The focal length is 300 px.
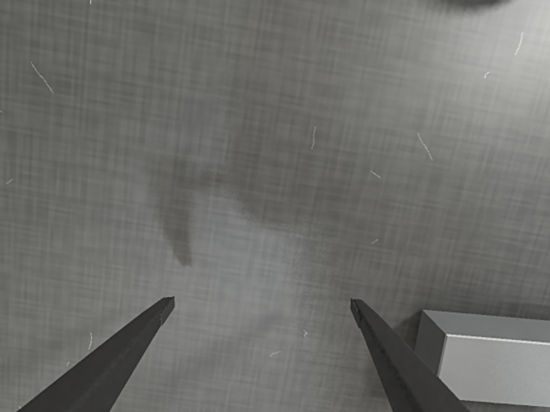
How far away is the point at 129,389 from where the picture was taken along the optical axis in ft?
0.686

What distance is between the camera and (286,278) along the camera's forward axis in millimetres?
196

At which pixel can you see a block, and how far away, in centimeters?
[487,356], 17.4 centimeters

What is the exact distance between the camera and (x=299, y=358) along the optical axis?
0.206 m

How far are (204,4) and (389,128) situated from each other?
0.127 metres

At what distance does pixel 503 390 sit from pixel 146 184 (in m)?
0.245

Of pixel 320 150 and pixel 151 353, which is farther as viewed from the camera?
pixel 151 353

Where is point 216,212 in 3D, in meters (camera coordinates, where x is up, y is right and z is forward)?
(-0.004, -0.037, 0.189)

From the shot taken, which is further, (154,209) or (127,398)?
(127,398)

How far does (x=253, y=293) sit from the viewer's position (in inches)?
7.80

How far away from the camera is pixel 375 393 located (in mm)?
211

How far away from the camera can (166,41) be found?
0.564ft

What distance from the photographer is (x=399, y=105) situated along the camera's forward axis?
0.179 meters

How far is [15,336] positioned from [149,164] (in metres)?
0.149

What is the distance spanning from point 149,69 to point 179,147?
46 mm

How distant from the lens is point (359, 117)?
0.180 m

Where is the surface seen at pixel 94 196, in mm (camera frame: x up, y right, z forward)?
(6, -111, 186)

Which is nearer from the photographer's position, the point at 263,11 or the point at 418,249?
the point at 263,11
